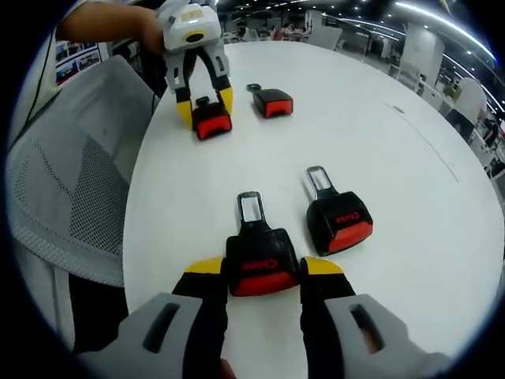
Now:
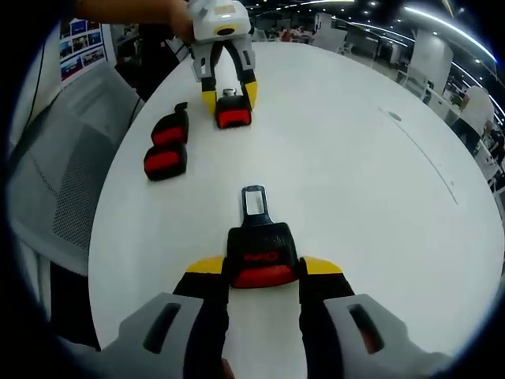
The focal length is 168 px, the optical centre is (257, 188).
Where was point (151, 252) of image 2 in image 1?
[220, 236]
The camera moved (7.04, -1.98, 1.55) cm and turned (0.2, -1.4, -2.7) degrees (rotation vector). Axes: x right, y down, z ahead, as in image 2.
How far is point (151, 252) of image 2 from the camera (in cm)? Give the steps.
Same point in image 1: (220, 236)
Lens distortion: too large to triangulate
Depth by eye ≈ 13.1 cm
